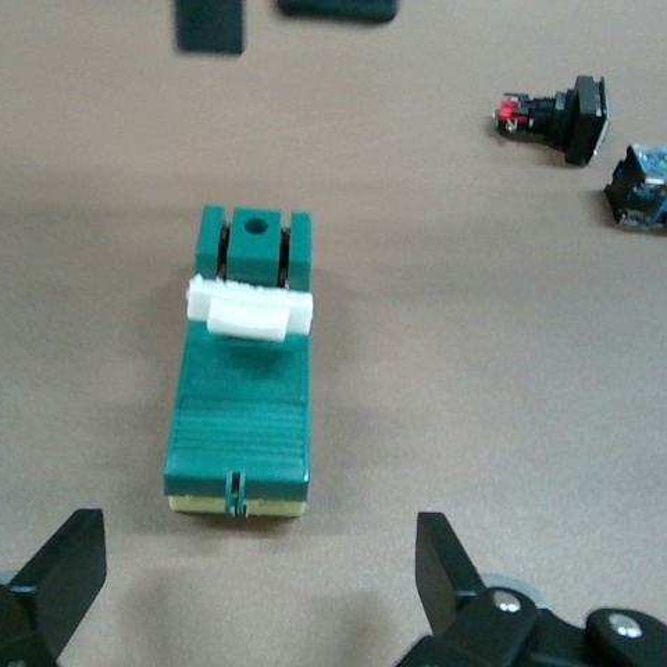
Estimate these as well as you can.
pointing at the white toggle located at (250, 307): required horizontal and vertical move
[mm] A rough figure will do.
Adjust 4 millimetres left and 71 millimetres up.
Compute the x-y correction (gripper frame, no approach) needed to point the gripper at the load switch located at (242, 403). [mm] A rough figure will do.
6 millimetres left and 41 millimetres up in the gripper's own frame.
For this image, determine the depth of the load switch located at (242, 403). [mm] A rough figure will do.
Roughly 172 millimetres.
